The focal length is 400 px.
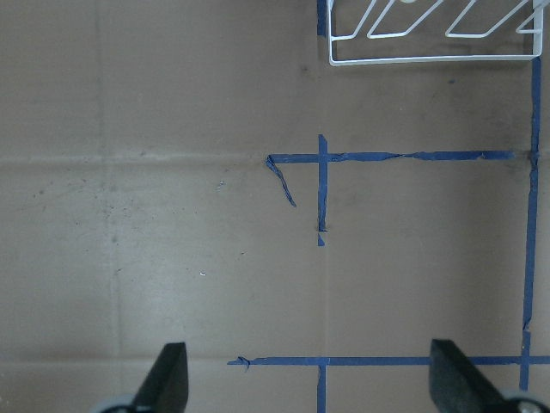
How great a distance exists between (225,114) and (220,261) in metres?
0.170

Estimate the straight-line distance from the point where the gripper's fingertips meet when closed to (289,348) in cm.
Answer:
33.5

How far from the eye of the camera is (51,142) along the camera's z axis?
463 millimetres

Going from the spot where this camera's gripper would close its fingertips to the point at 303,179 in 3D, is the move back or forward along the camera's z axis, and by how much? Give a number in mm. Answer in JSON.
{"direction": "forward", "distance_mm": 299}

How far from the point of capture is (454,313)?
1.533ft

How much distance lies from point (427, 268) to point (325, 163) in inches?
6.69

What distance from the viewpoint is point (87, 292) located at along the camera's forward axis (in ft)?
1.567

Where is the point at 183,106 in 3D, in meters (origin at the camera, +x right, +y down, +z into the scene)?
(-0.106, -0.114, 0.456)

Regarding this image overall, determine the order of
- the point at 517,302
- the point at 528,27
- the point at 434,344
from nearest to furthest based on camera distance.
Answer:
the point at 434,344 < the point at 528,27 < the point at 517,302

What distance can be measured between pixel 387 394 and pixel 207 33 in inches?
18.45

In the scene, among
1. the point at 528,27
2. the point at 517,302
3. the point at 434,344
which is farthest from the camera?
the point at 517,302

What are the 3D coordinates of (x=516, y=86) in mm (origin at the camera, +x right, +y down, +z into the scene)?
(268, -134, 444)

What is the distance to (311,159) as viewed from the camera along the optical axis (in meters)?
0.457

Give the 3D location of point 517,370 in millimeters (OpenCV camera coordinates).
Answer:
(285, 194, 470)

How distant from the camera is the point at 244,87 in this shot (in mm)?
452

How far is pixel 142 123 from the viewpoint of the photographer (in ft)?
1.505

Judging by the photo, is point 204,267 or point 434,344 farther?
point 204,267

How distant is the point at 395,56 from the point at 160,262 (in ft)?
1.173

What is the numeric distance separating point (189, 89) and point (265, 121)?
0.094 meters

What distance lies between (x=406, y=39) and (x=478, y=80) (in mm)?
93

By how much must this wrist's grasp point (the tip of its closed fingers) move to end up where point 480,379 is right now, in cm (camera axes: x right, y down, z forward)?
(4.7, -0.7, -4.5)

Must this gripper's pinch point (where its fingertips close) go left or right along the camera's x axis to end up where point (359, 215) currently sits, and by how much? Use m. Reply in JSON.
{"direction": "right", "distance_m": 0.084}

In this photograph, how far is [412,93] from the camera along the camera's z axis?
1.468 feet

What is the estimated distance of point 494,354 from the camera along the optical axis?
18.50 inches

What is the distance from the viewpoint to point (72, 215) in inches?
18.51
